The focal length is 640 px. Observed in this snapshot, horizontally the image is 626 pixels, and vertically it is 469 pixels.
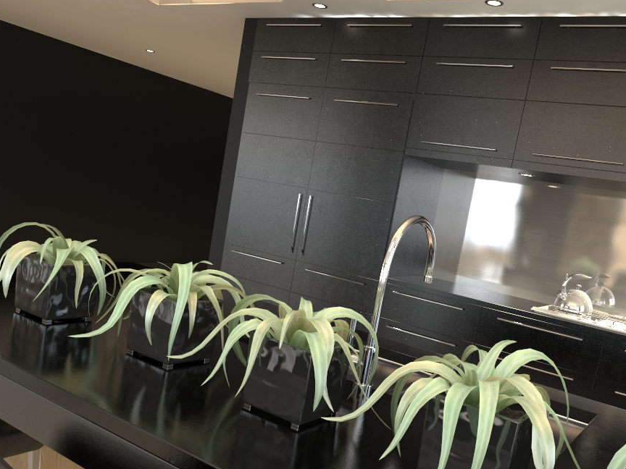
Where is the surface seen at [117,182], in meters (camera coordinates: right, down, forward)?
(-2.59, -0.69, 8.56)

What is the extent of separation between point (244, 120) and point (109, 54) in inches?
151

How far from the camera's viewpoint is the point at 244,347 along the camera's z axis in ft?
5.50

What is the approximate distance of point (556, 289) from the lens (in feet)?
14.1

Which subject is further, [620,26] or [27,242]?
[620,26]

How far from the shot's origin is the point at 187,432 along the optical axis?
1053 mm

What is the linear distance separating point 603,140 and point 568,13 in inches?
29.5

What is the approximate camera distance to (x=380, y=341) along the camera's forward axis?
2.04 m

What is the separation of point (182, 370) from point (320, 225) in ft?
10.6

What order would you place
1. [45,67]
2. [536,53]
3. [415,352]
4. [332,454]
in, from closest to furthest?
[332,454] < [415,352] < [536,53] < [45,67]

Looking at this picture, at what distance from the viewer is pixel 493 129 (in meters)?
3.91

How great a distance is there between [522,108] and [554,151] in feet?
1.07

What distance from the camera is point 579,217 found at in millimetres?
4253

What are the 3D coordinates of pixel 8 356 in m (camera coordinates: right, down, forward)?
(-0.62, 0.25, 1.29)

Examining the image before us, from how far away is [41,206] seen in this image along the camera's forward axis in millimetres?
7724

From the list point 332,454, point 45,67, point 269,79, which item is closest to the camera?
point 332,454

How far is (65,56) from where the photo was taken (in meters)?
7.68

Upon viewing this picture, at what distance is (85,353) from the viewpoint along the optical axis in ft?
4.56

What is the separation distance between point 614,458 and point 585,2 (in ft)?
10.5

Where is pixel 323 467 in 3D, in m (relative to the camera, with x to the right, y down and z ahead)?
(0.02, 0.37, 1.00)

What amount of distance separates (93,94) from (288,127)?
4.27m

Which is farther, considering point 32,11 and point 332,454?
point 32,11

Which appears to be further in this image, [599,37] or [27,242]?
[599,37]
